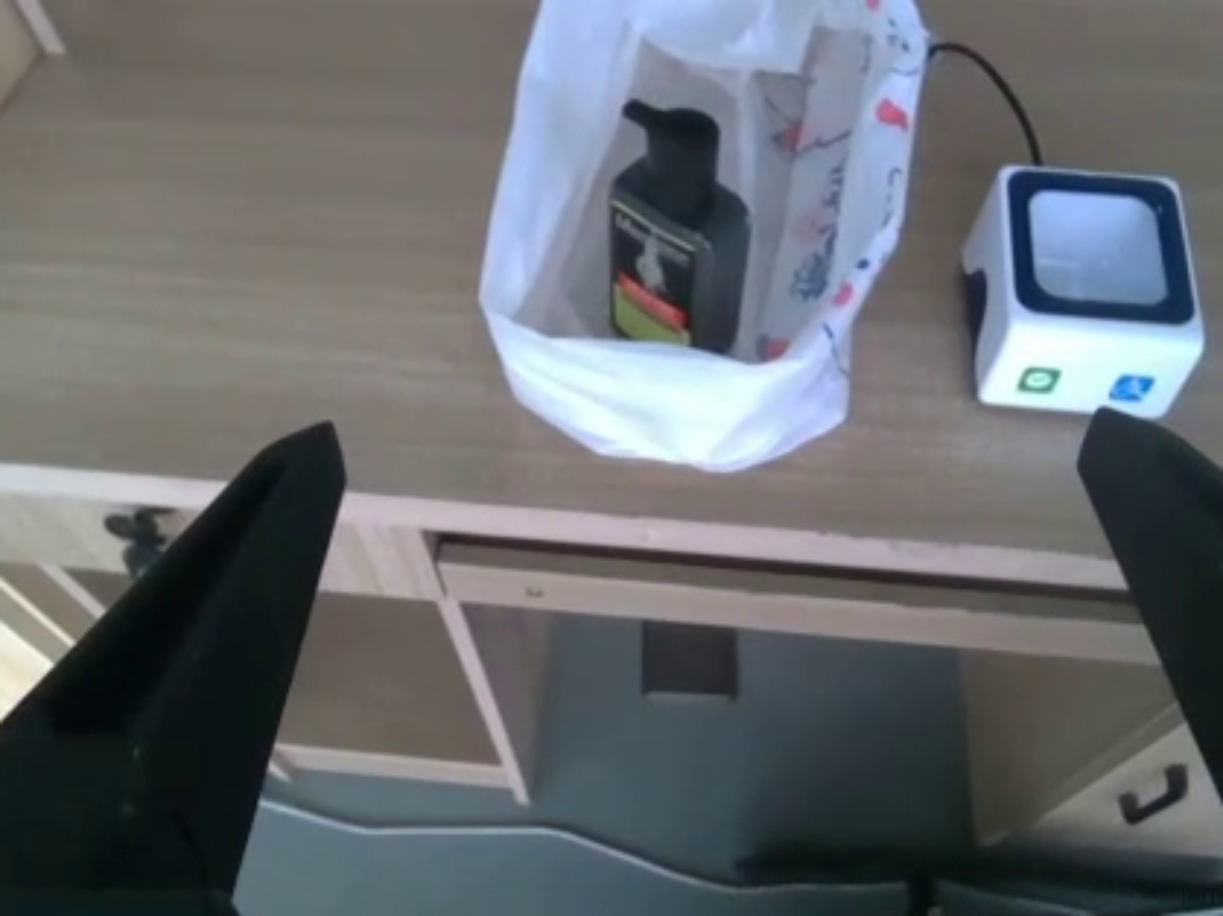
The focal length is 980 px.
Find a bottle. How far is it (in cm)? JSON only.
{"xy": [681, 214], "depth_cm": 40.9}
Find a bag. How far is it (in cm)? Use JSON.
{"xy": [772, 36], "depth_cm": 56.7}
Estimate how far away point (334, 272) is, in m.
0.526
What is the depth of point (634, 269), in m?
0.445
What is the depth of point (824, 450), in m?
0.461
